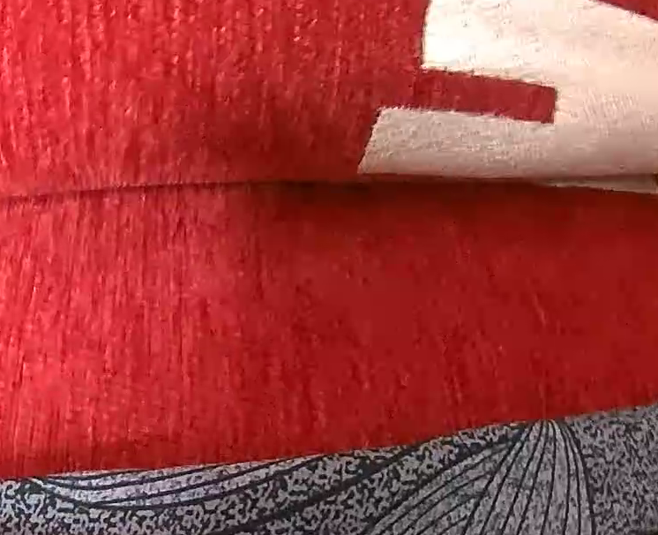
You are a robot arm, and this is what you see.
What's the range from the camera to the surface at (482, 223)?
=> 18.1 cm
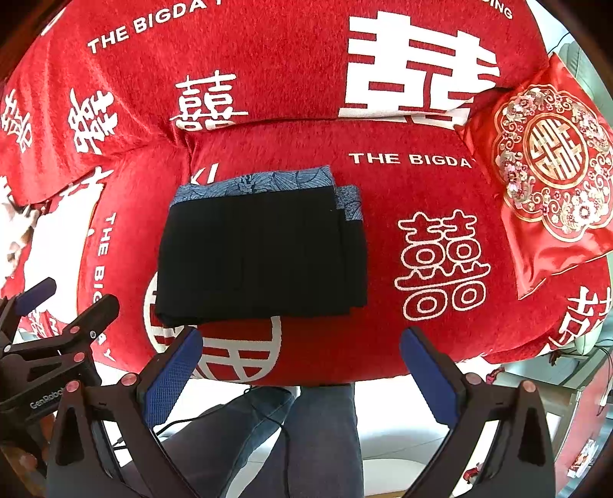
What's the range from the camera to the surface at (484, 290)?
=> 32.0 cm
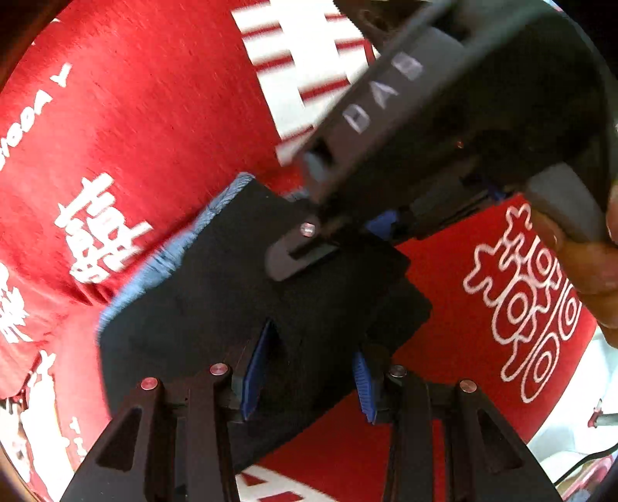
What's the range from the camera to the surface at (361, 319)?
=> 11.8 cm
